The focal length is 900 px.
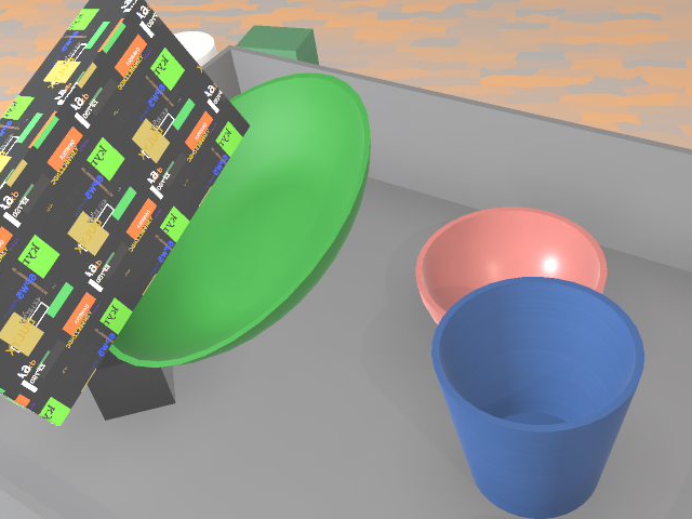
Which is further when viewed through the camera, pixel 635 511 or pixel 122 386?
pixel 122 386

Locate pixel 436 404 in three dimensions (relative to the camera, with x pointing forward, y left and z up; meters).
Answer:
(0.428, -0.043, -0.069)

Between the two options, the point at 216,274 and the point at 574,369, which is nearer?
the point at 574,369

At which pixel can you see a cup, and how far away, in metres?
[537,380], 0.402 metres

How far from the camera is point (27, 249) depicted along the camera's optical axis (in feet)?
1.220

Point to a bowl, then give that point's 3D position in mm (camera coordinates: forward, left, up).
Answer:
[258, 225], at (452, 44, 17)

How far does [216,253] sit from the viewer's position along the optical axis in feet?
1.510

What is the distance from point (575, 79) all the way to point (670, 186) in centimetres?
19.9

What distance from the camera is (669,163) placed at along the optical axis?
43.6 centimetres

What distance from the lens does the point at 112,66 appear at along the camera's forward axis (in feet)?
1.273

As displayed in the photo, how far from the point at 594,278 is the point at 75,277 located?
243 millimetres

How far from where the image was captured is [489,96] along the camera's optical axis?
0.621 metres

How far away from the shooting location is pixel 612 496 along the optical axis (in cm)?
38.0

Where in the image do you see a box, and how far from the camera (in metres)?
(64, 211), 0.382 metres

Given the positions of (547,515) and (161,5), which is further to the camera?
(161,5)

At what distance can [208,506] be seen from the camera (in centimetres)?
40.2

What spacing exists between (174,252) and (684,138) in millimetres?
317

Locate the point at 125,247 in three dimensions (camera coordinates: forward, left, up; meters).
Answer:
(0.410, 0.101, 0.006)

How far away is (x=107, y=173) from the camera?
15.56 inches

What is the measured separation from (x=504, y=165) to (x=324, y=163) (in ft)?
0.362
